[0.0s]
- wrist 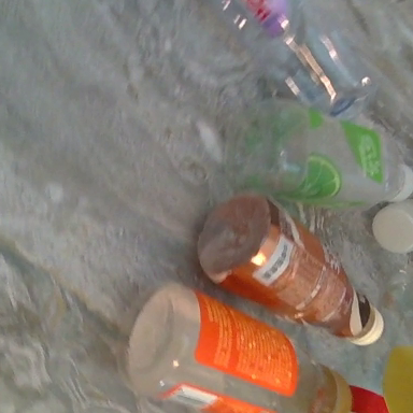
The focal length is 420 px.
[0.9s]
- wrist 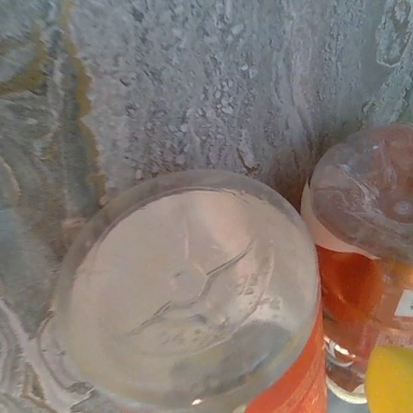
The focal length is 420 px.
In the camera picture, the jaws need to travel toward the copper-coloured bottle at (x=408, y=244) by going up.
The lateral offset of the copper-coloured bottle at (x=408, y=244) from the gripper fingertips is 2.3in right.
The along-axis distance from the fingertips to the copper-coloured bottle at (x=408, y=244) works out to 1.0in.
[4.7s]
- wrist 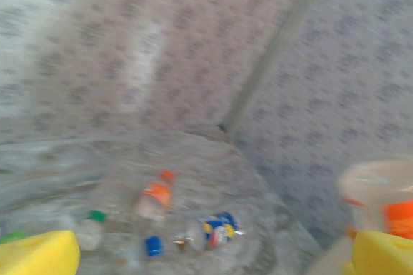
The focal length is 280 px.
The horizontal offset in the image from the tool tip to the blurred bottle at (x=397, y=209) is 4.8in right.
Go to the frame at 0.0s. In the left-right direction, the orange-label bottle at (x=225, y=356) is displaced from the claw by 0.9in right.
